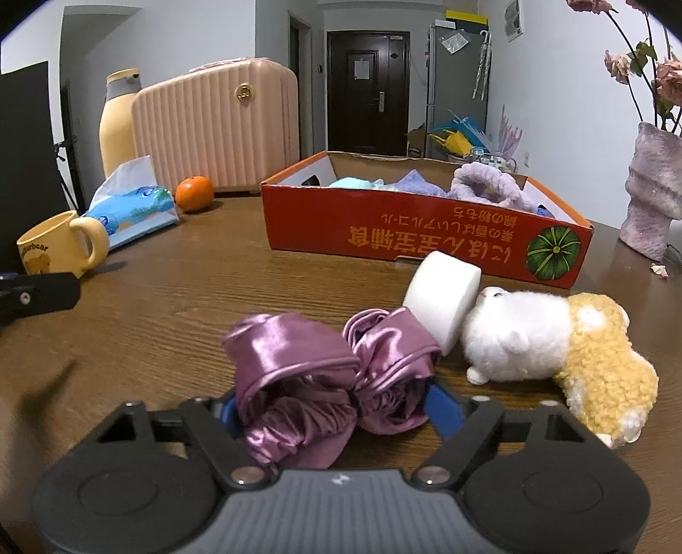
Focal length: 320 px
Give me the depth of the spot at (x=377, y=137).
About 13.8 feet
Which of the spot at (x=421, y=131) and the spot at (x=102, y=295) is at the greater distance from the camera?
The spot at (x=421, y=131)
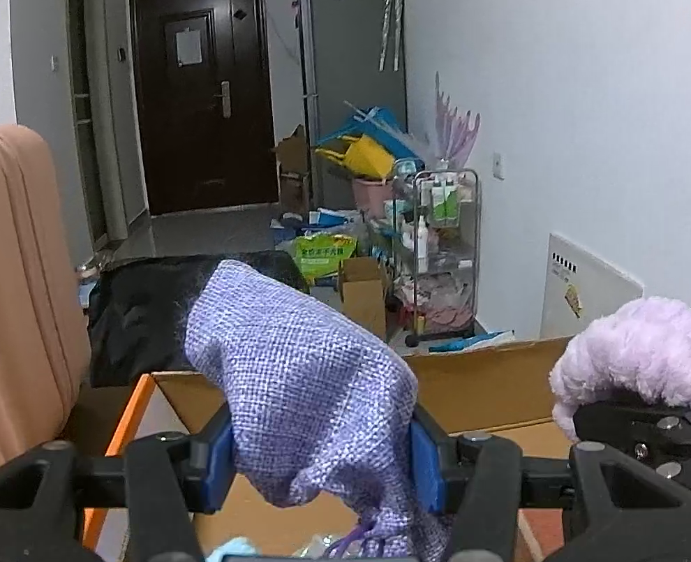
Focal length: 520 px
Give me the depth of the spot at (x=402, y=143).
About 7.2 feet
Which of the spot at (x=376, y=221) and the spot at (x=252, y=121) is at the greater distance from the camera?
The spot at (x=252, y=121)
